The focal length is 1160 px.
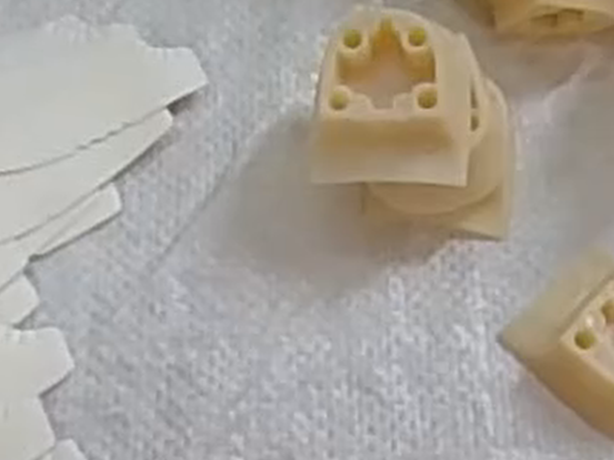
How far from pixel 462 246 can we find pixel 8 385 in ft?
0.398

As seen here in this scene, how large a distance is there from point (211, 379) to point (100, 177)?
62 millimetres

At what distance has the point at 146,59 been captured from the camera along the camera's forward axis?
0.320m

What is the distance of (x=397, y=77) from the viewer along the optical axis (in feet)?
0.943

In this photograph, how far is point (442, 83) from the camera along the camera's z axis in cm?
27.6

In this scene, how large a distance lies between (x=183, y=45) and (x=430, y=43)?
8.1 cm

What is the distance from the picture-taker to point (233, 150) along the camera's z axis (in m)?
0.315

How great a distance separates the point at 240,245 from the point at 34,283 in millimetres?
54

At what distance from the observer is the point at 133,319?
297 millimetres

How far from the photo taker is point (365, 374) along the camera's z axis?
0.296 m

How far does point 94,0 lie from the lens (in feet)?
1.088

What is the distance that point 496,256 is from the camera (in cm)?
31.1

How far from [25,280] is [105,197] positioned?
30 millimetres

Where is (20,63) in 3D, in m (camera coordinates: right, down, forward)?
(-0.080, -0.046, 0.321)

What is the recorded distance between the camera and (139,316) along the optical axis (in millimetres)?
297

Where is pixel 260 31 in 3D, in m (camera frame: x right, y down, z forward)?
(-0.013, -0.057, 0.331)

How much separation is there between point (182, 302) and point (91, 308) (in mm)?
23

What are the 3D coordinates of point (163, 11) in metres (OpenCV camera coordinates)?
(-0.041, -0.063, 0.331)
